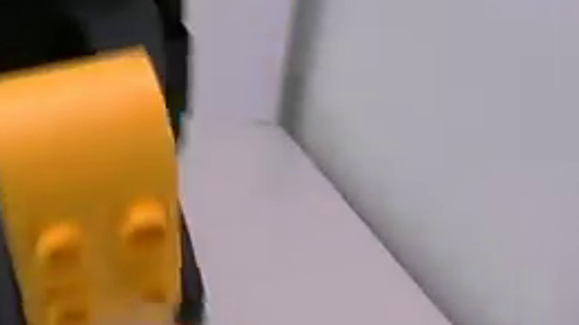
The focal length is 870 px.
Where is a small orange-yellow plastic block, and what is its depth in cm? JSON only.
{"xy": [80, 151], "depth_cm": 15.2}
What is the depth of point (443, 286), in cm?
69.7
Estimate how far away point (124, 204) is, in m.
0.158
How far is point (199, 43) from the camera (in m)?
0.888
